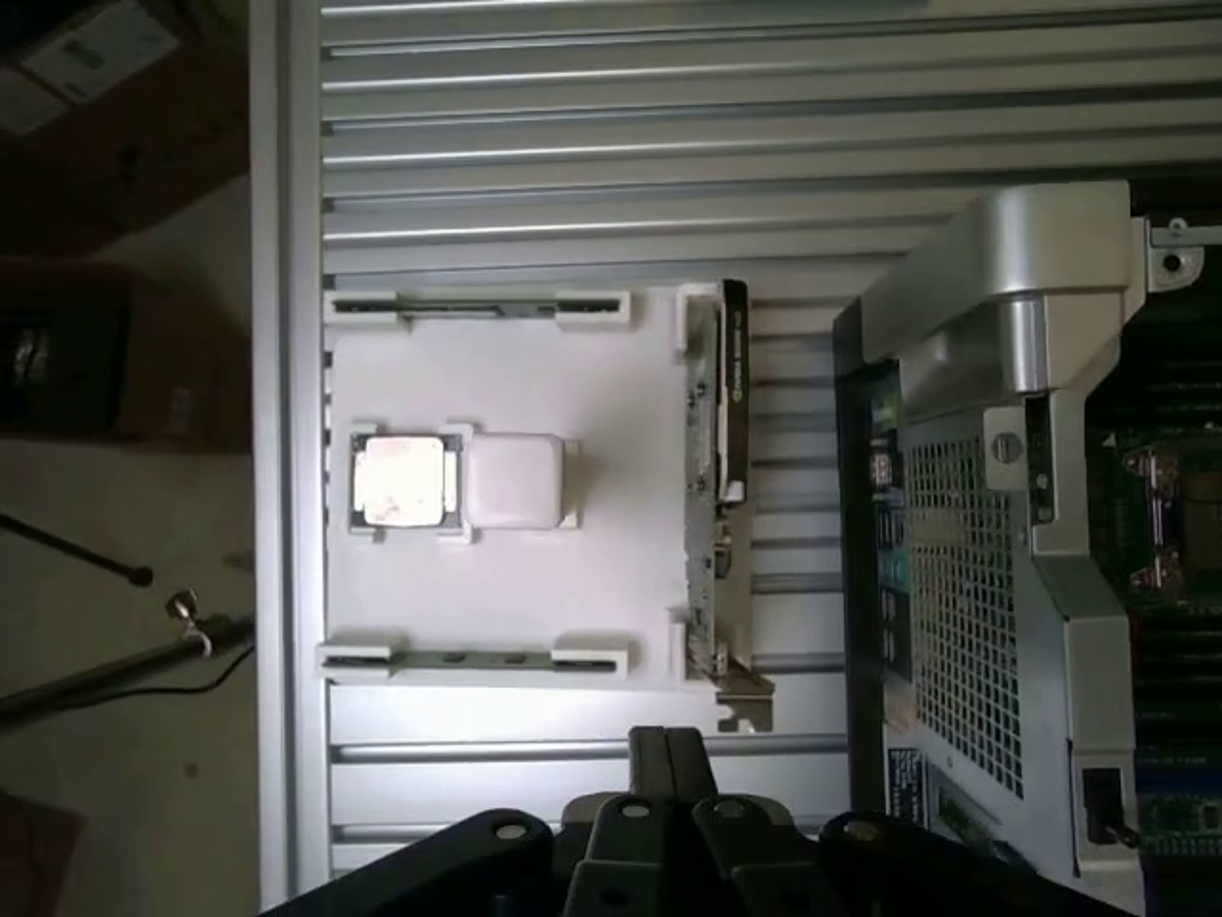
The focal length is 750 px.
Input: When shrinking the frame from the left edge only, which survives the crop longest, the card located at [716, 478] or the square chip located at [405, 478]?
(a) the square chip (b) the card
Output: b
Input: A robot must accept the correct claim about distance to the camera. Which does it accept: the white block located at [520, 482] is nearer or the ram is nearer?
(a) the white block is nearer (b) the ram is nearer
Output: a
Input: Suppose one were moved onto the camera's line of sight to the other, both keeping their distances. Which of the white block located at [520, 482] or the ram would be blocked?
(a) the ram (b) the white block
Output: a
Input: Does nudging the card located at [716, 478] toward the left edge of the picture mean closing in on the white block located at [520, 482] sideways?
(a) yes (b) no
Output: a
